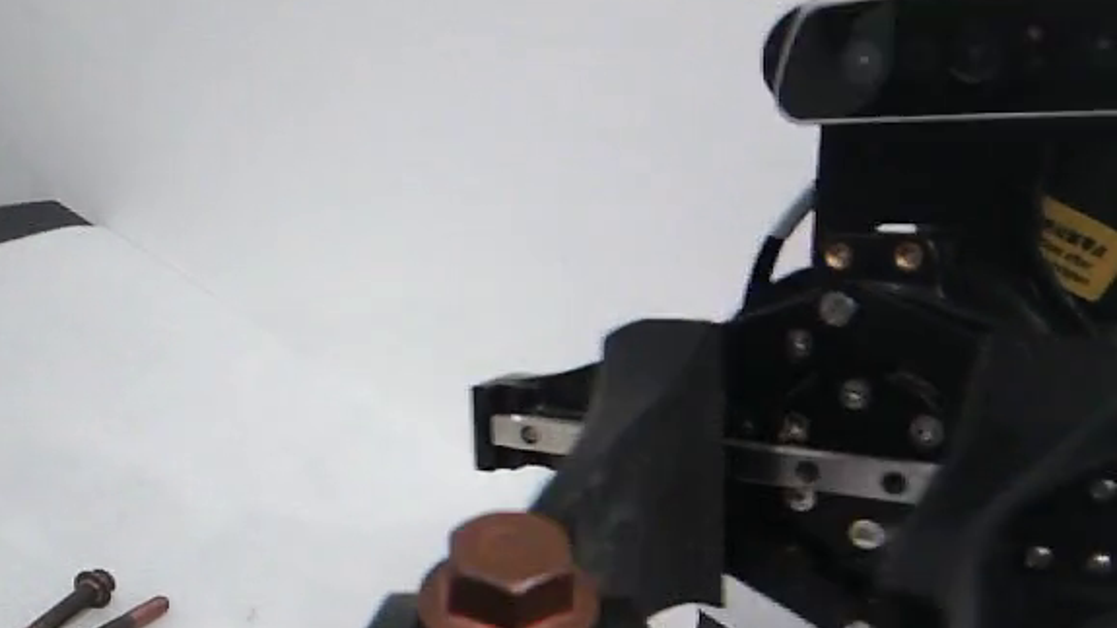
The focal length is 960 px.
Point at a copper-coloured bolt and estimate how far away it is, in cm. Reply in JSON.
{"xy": [509, 599], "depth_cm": 9.8}
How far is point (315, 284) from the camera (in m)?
0.78
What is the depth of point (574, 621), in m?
0.10
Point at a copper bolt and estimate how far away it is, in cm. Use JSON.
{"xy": [96, 584], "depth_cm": 46.1}
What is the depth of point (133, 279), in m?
0.78
